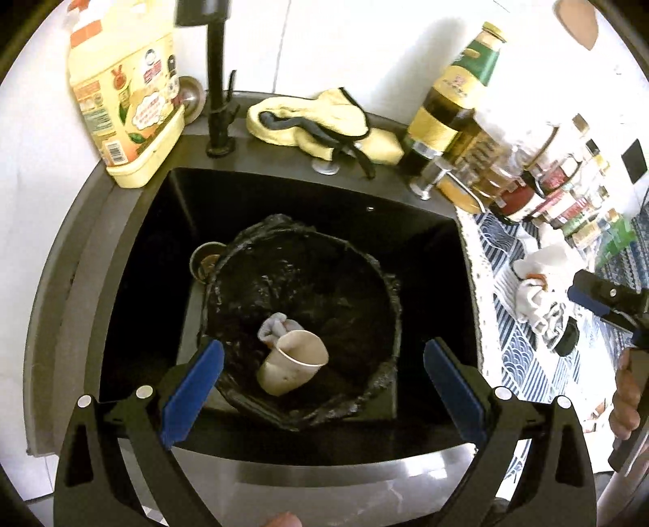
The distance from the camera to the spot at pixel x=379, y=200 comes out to 0.311 m.
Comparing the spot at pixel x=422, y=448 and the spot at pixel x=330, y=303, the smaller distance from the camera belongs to the spot at pixel x=422, y=448.
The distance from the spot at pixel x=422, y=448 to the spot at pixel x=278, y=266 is 0.311 m.
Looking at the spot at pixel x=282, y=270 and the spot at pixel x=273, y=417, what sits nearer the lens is the spot at pixel x=273, y=417.
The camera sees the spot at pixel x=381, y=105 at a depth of 0.315 m.
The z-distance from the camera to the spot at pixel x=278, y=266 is 0.373 m.
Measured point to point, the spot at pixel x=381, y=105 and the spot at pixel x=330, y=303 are 0.327 m apart.
